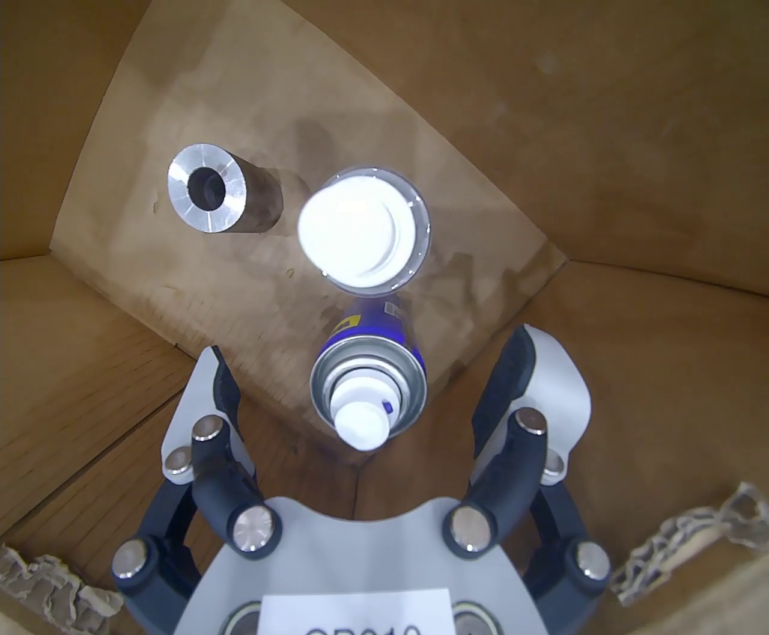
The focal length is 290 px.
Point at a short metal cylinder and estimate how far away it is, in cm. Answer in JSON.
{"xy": [217, 192], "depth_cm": 14.8}
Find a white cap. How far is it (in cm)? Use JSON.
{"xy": [375, 228], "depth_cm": 9.2}
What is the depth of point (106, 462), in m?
0.141
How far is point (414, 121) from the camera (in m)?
0.167
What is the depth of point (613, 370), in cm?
11.0
